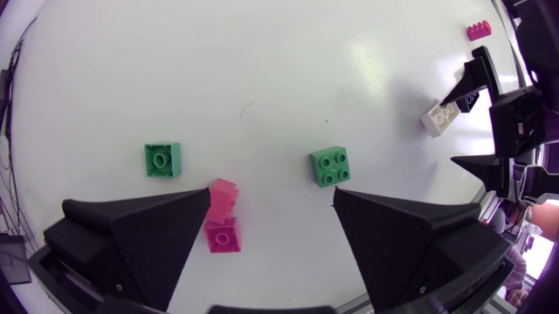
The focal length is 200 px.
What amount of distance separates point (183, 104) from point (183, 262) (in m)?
0.150

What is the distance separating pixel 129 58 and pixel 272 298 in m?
0.351

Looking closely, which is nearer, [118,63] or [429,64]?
[118,63]

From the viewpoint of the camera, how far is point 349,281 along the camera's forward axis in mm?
208

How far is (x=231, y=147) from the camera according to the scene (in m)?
0.187

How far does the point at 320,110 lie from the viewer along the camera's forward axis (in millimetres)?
189

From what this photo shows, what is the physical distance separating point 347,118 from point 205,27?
0.177 m

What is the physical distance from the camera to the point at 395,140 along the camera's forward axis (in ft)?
0.645

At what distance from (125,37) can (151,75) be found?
0.253 feet

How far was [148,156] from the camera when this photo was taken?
16.4cm

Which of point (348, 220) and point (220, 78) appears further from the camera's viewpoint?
point (220, 78)

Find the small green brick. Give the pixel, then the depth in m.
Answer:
(330, 166), 0.175 m

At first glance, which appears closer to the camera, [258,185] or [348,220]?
[348,220]

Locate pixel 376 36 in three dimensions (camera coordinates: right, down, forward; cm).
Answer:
(12.7, -12.6, 18.7)

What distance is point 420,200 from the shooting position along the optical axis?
0.674ft

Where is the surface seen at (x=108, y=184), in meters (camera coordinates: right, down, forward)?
(-0.201, 0.053, 0.182)

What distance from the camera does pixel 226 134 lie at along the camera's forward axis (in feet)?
0.611

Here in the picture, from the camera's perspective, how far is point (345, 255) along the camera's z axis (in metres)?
0.203
